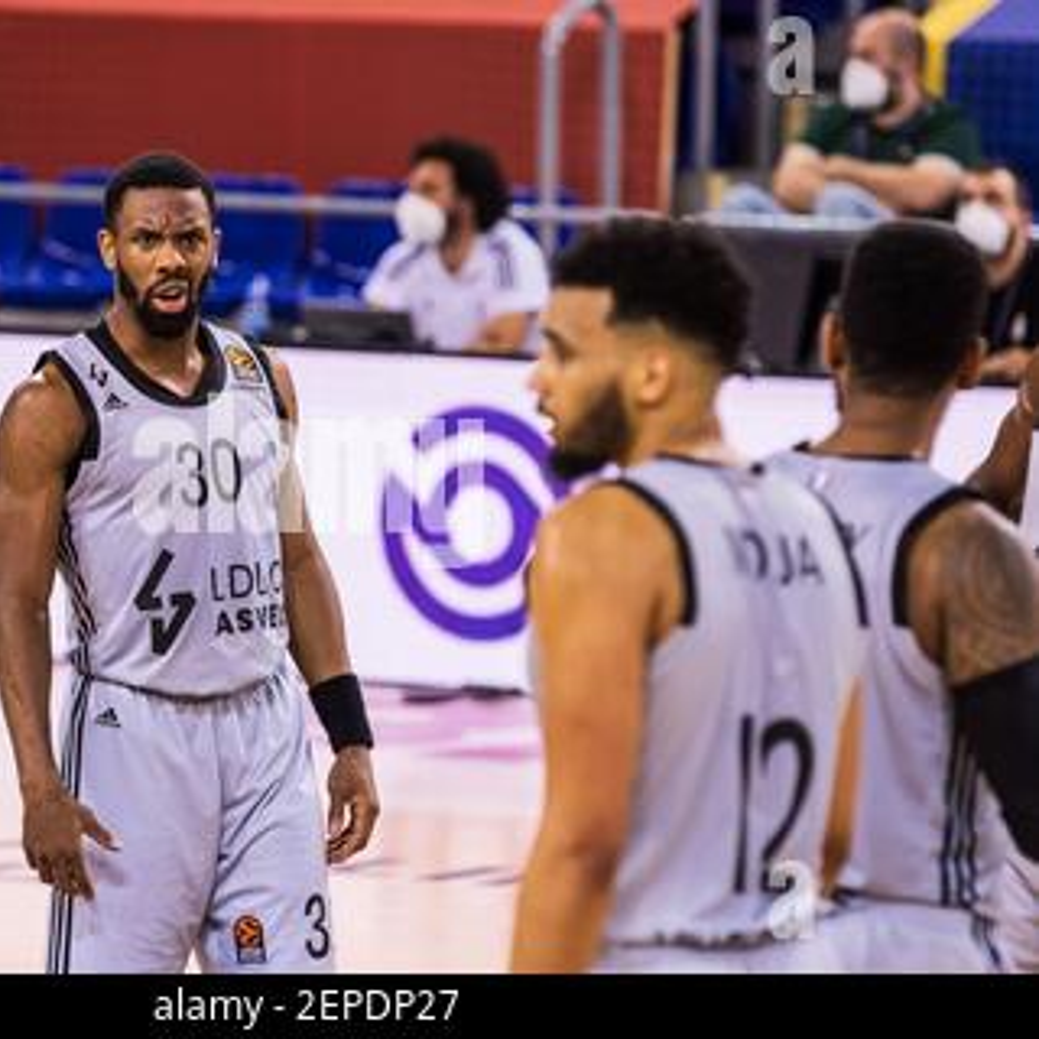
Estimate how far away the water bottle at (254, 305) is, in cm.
1818.8
